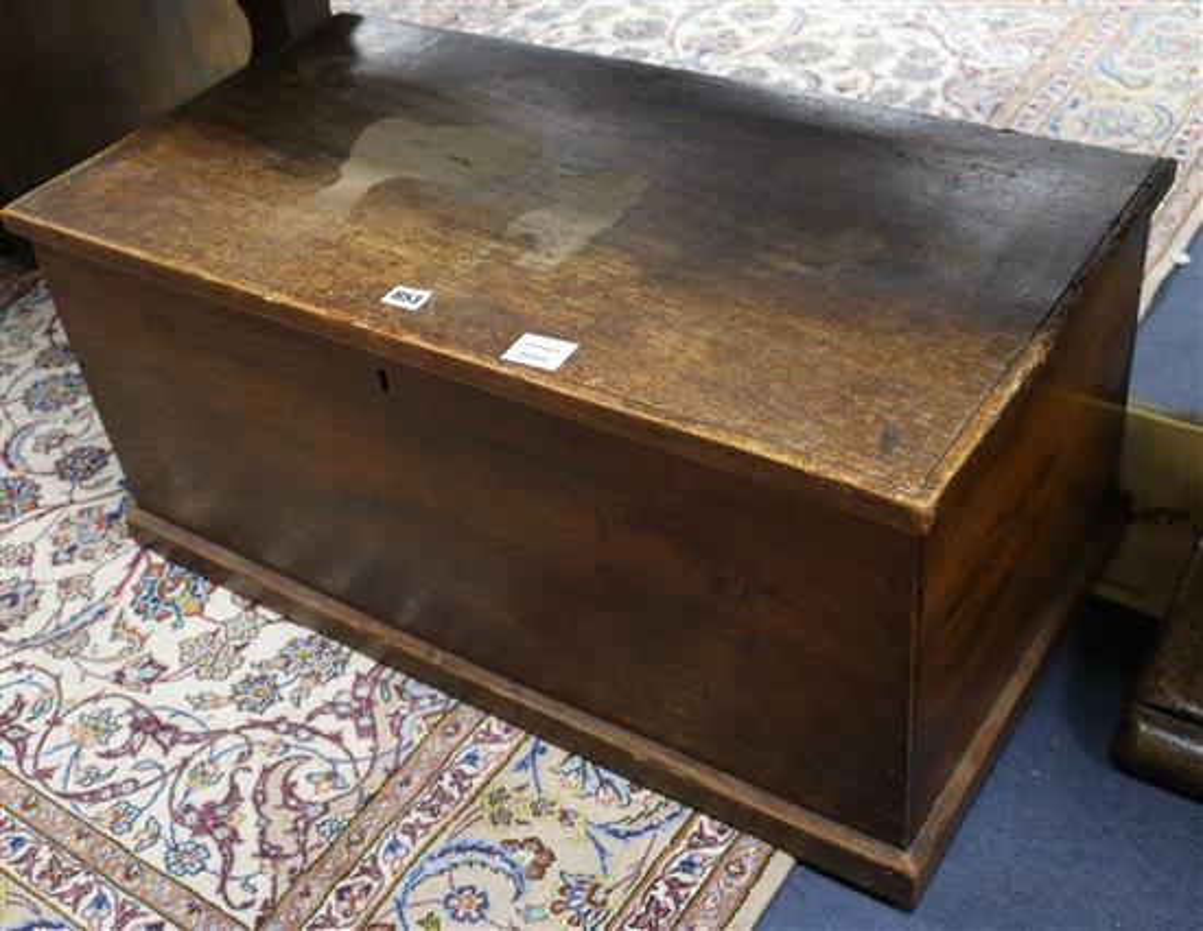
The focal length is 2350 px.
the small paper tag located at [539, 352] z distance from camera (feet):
6.0
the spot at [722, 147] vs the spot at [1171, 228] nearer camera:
spot at [722, 147]
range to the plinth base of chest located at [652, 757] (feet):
6.7
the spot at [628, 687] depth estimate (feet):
6.6
